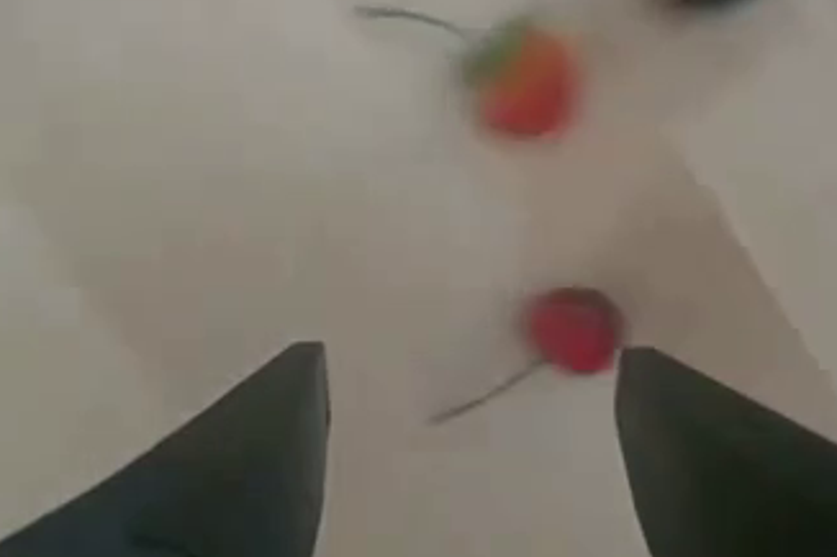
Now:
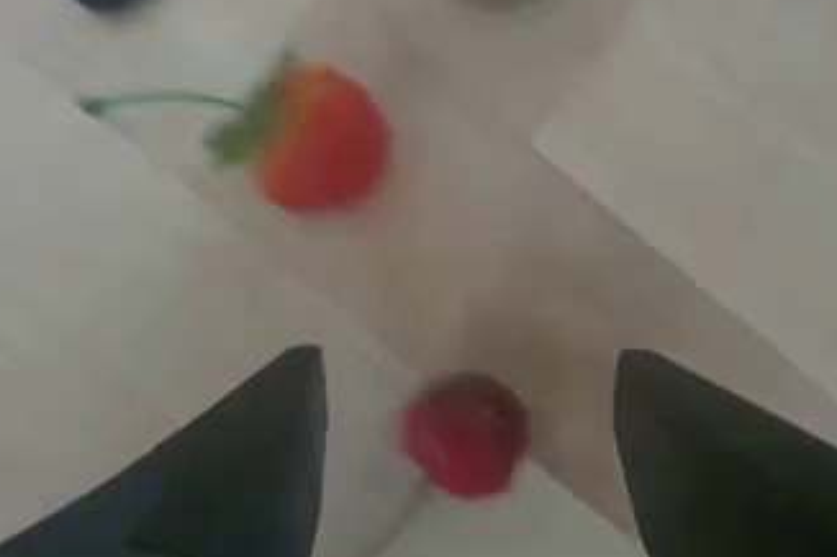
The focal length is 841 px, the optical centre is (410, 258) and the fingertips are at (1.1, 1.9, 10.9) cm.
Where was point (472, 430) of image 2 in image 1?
[581, 327]
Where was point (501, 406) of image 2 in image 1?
[606, 314]
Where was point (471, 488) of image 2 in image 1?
[573, 367]
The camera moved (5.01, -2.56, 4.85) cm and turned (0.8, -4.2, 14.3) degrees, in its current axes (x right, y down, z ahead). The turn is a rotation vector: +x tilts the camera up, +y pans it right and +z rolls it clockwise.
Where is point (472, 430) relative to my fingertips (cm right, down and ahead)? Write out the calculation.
Match in image 1: (581, 327)
Lens distortion: small
Without the rotation = (581, 327) rotated by (-0.8, 4.2, -14.3) degrees = (659, 287)
Parallax in x = 659 - 472 = 187 px
Pixels from centre = 659 - 410 = 249 px
Depth = (focal length * move right - pixels from centre * move ahead) / parallax = (841 * 5.01 - 249 * 4.85) / 187 = (4213.41 - 1207.65) / 187 = 3005.76 / 187 = 16.1 cm
Right of the camera = (x - centre x) * depth / focal length = (472 - 410) * 16.1 / 841 = 1.2 cm
Down from the camera = (y - centre y) * depth / focal length = (430 - 258) * 16.1 / 841 = 3.3 cm
Offset = (right, down, depth) - fingertips = (1.2, 3.3, 16.1) - (1.1, 1.9, 10.9) = (0.1, 1.4, 5.2) cm
Would closing now pinch that exact spot? no
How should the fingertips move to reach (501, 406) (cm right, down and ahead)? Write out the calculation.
Match in image 1: (606, 314)
Lens distortion: small
Without the rotation = (606, 314) rotated by (-0.8, 4.2, -14.3) degrees = (681, 268)
Parallax in x = 681 - 501 = 180 px
Pixels from centre = 681 - 410 = 271 px
Depth = (focal length * move right - pixels from centre * move ahead) / parallax = (841 * 5.01 - 271 * 4.85) / 180 = (4213.41 - 1314.35) / 180 = 2899.06 / 180 = 16.1 cm
Right of the camera = (x - centre x) * depth / focal length = (501 - 410) * 16.1 / 841 = 1.7 cm
Down from the camera = (y - centre y) * depth / focal length = (406 - 258) * 16.1 / 841 = 2.8 cm
Offset = (right, down, depth) - fingertips = (1.7, 2.8, 16.1) - (1.1, 1.9, 10.9) = (0.6, 0.9, 5.2) cm
Would closing now pinch that exact spot? no
